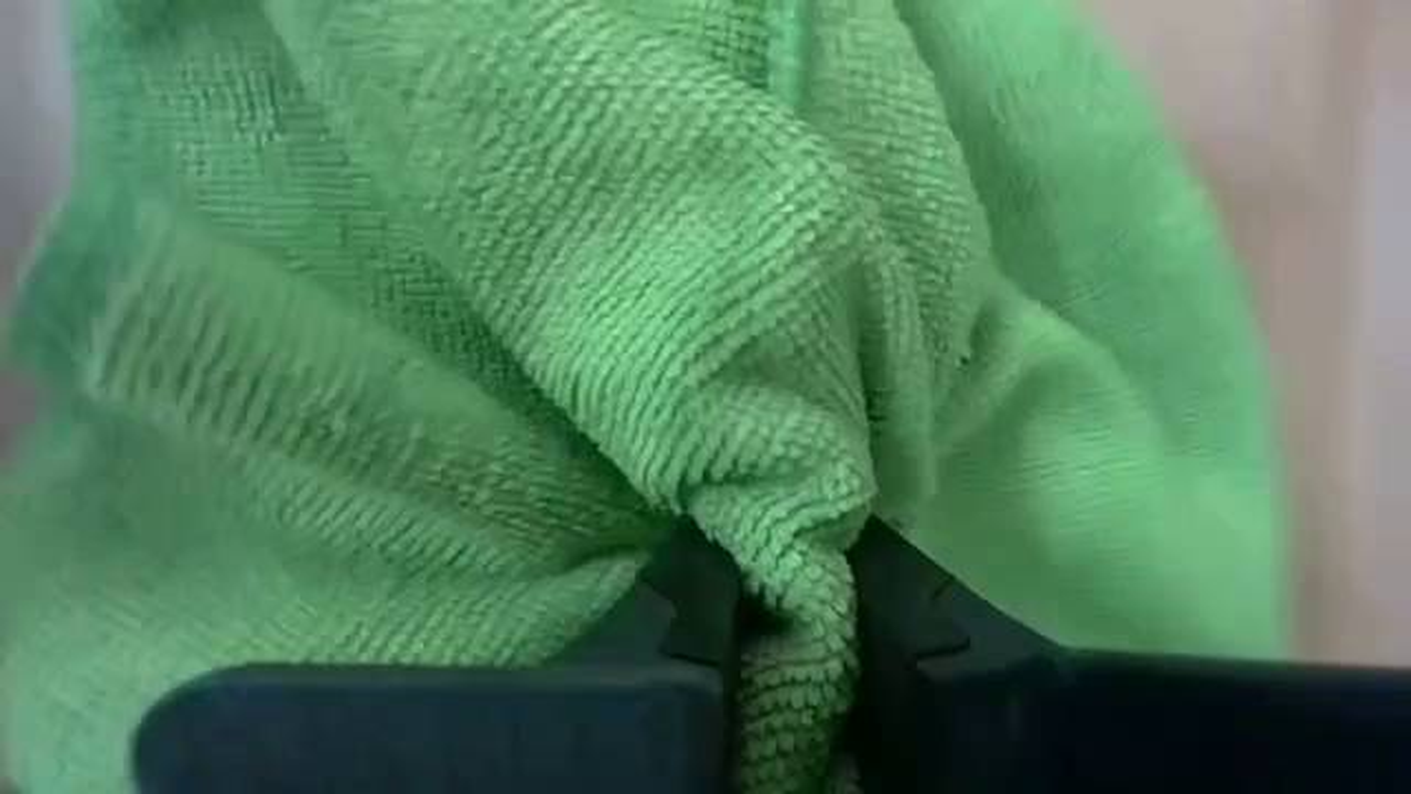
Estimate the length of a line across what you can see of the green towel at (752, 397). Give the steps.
True size ≈ 17.5 cm
Opposite edges: (51, 397), (1264, 397)
Size in pixels = 1264 - 51 = 1213 px
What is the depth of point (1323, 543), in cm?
12.3
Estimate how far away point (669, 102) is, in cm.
8.1
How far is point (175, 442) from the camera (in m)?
0.090
